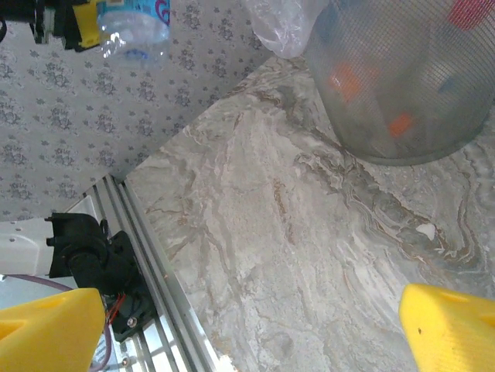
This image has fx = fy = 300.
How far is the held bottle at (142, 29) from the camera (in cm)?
31.3
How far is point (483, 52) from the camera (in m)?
0.286
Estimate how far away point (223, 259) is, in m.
0.449
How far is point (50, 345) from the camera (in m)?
0.071
